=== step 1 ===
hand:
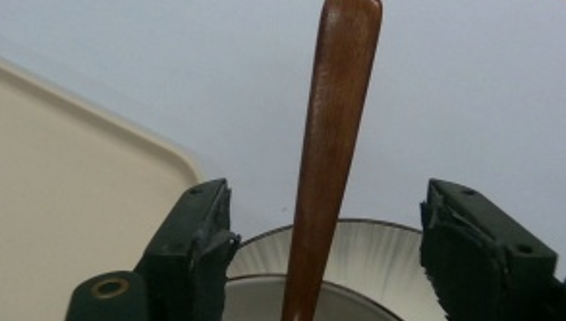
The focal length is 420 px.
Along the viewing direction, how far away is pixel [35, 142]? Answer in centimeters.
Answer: About 22.4 cm from the camera.
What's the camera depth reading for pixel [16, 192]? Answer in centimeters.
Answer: Estimated at 21.0 cm.
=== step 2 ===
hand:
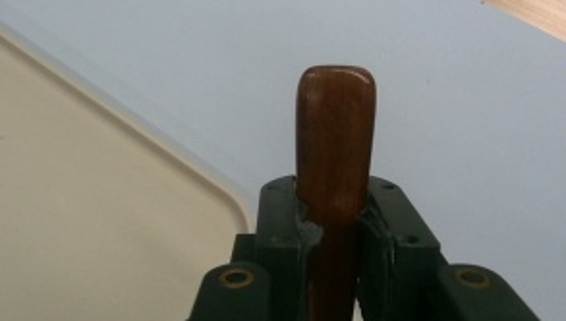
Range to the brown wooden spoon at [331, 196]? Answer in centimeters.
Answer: Depth: 9.0 cm.
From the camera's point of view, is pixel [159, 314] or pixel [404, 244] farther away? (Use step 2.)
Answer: My answer is pixel [159, 314].
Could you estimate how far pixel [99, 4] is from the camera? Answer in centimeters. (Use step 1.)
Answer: Close to 28.2 cm.
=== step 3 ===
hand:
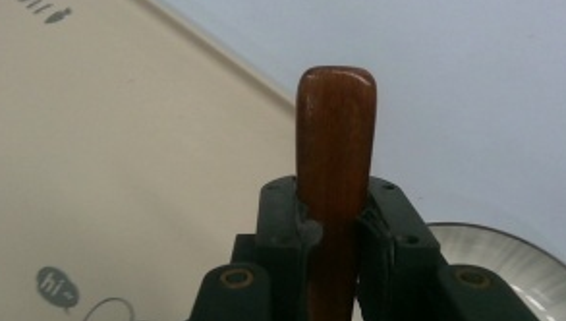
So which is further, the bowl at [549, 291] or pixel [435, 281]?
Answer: That's the bowl at [549, 291].
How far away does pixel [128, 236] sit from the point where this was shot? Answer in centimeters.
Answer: The camera is 26.0 cm from pixel [128, 236].
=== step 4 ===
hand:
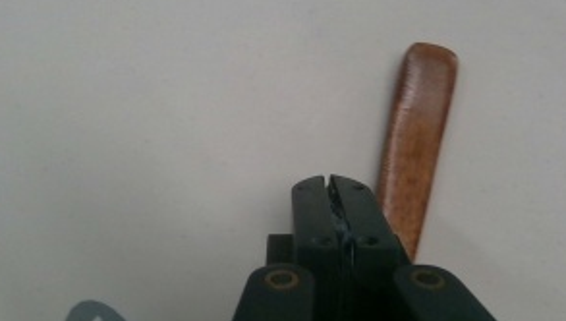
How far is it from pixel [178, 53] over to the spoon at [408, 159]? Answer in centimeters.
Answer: Around 8.0 cm, point to point.
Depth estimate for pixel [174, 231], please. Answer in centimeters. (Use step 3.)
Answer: 26.0 cm, roughly.
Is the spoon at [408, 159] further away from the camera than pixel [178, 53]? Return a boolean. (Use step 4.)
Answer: False
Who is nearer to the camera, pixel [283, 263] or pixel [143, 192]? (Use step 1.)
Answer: It looks like pixel [283, 263] is nearer.
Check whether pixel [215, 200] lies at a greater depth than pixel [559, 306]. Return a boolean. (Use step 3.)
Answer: True
